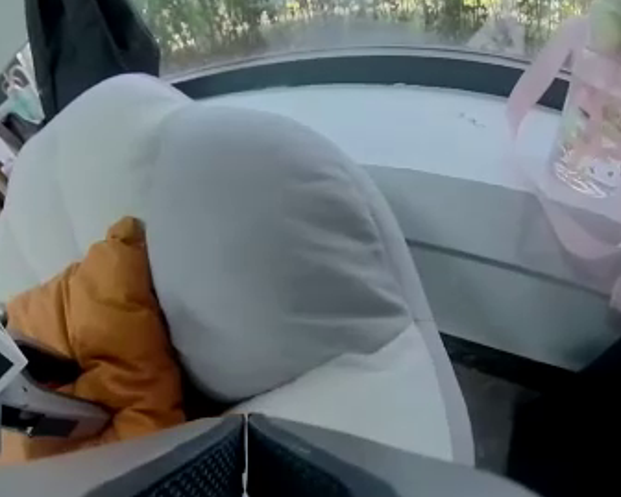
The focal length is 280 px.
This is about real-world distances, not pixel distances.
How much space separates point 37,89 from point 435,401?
2.852 feet

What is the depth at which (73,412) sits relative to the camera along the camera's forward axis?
14.1 centimetres

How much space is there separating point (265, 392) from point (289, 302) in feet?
0.274

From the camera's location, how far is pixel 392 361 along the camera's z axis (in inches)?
6.12

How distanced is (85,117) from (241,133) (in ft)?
0.828

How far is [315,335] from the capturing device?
0.167 metres

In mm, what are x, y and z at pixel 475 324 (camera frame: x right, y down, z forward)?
(236, 100, 372)

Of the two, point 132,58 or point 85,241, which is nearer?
point 85,241

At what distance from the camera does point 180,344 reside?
21.2 cm

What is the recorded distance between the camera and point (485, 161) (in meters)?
0.269

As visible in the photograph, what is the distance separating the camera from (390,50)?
45.0cm

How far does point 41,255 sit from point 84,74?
1.217 ft

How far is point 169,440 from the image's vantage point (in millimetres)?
70

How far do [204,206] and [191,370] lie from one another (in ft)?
0.469

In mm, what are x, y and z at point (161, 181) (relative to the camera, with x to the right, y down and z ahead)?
(-126, -61, 219)

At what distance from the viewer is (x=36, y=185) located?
0.312 meters

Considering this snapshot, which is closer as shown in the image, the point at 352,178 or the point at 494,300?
the point at 352,178

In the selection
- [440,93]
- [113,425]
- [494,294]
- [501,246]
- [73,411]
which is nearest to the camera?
[73,411]

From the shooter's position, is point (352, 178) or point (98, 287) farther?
point (98, 287)

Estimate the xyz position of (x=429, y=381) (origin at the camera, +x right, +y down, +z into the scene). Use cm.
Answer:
(7.3, 7.6, 15.3)

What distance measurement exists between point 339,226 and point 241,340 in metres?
0.102

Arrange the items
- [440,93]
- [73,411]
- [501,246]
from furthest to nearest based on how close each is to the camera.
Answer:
[440,93]
[501,246]
[73,411]

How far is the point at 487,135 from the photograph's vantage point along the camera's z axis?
0.307 meters
